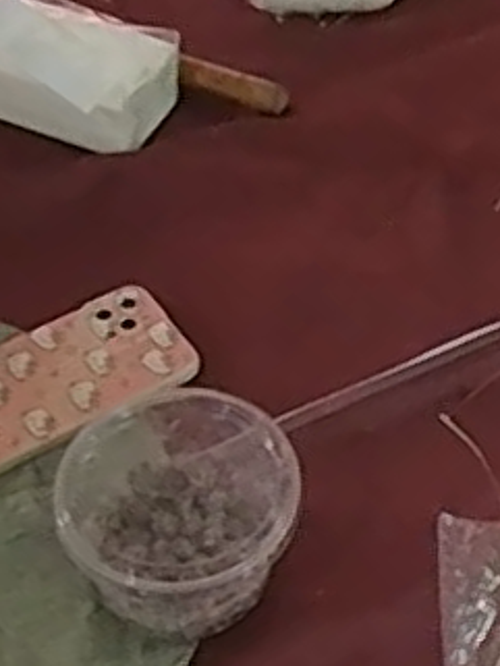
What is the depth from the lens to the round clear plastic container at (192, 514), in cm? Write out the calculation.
Edges: (185, 387), (187, 641)
True size across the view ≈ 12.8 cm
Size in the image = √((187 − 185)² + (641 − 387)²) = 254 px
Focal length ≈ 1190 px
Depth = focal length × true size / size in the image = 1190 × 12.8 / 254 = 60.0 cm
